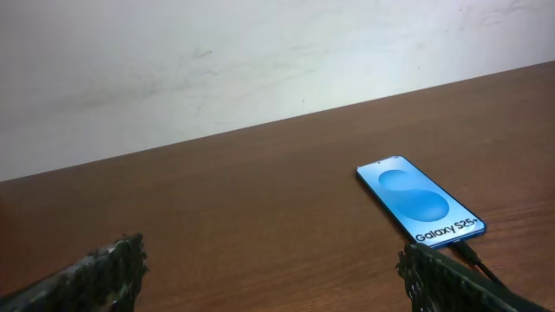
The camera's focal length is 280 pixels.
What side-to-side motion aligns the claw with the phone near [436, 221] in centimetres?
17.2 to the right
